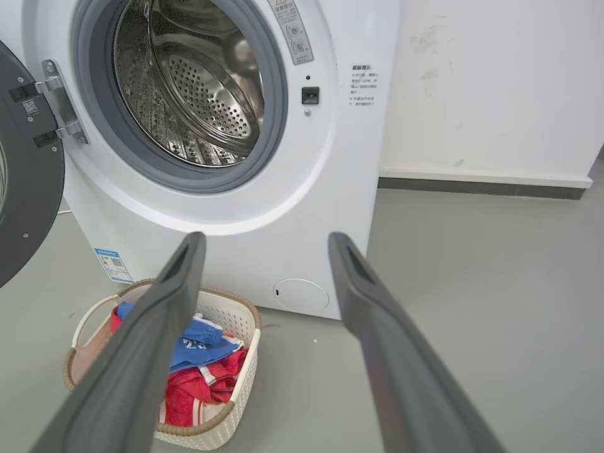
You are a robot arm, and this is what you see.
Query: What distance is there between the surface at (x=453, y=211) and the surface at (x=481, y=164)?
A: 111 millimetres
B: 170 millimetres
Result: B
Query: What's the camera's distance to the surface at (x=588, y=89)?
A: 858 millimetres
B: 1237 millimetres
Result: A
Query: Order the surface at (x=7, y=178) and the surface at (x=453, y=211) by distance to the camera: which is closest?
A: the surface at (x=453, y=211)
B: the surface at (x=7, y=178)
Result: B
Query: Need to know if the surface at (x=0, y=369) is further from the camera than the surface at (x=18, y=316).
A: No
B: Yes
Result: A
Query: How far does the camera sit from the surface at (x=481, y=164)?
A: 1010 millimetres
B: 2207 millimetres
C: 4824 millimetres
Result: A
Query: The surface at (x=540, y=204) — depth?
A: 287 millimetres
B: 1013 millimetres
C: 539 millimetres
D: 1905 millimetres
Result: B
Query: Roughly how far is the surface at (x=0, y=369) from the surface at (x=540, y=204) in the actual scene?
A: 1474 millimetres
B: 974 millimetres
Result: A
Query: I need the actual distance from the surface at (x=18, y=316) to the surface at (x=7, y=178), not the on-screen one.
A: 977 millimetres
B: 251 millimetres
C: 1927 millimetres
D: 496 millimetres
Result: D
